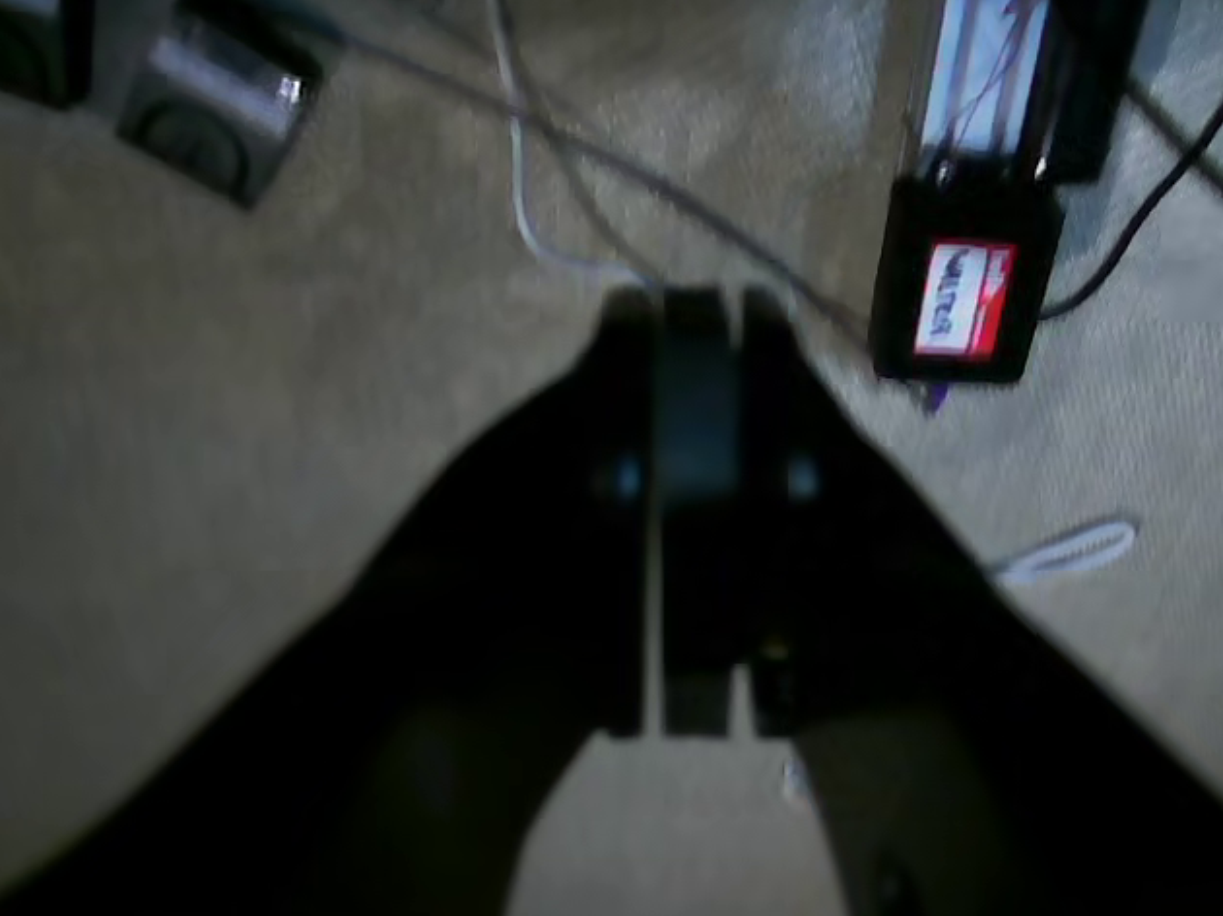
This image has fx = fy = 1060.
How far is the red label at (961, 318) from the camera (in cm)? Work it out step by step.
True size ≈ 7.8 cm
Opposite edges: (954, 360), (975, 241)
Size in the image = √((975 - 954)² + (360 - 241)²) = 121 px
Distance = focal length · true size / size in the image = 1060 · 7.8 / 121 = 68.3 cm
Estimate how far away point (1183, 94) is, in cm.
67.9
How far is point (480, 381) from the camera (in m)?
0.796
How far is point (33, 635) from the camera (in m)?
0.959
